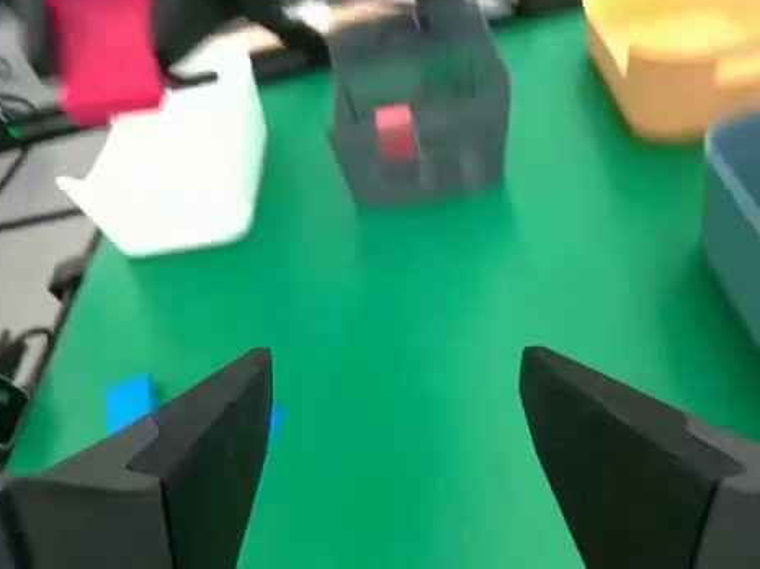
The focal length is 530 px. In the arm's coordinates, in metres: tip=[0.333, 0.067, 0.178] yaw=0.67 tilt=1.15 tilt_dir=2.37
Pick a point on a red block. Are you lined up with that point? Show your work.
Red block: at (394, 128)
Where the gripper would land, going straight down: below the picture
Offset right in the picture ≈ -0.005 m
Offset up in the picture ≈ 0.256 m
Picture right, in the arm's axes = (cos(yaw), sin(yaw)) = (cos(0.67), sin(0.67)) = (0.784, 0.621)
Picture up, in the arm's axes = (-sin(yaw), cos(yaw)) = (-0.621, 0.784)
Move = offset right × picture right + offset up × picture up = -0.005 × (0.784, 0.621) + 0.256 × (-0.621, 0.784) = (-0.163, 0.198) m
New position = tip + move = (0.333, 0.067) + (-0.163, 0.198) = (0.170, 0.265) m
Distance to move = √((-0.163)² + 0.198²) = 0.256 m
Lined up (within 0.02 m)? 0.256 ≥ 0.02, so no
